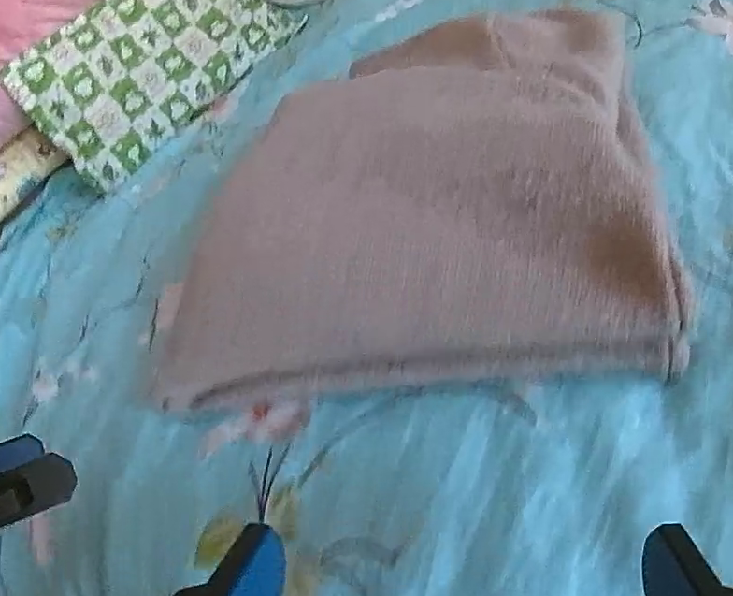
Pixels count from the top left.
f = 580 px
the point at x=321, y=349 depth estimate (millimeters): 220
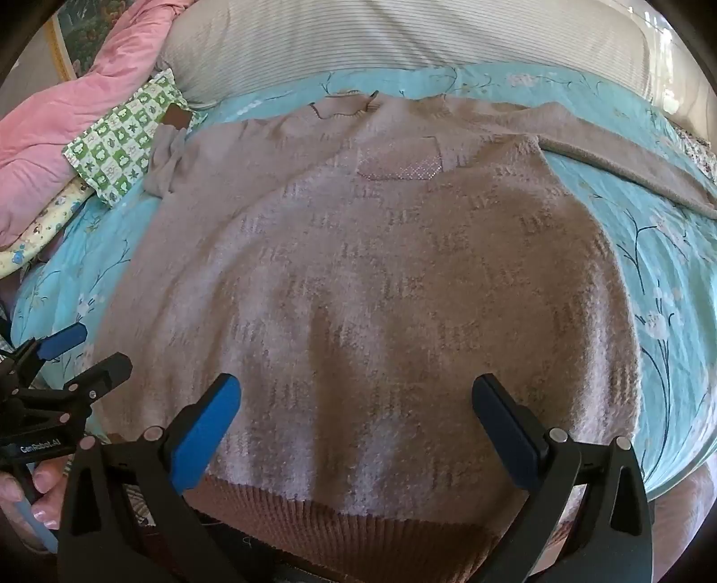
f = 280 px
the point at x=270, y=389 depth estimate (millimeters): 142
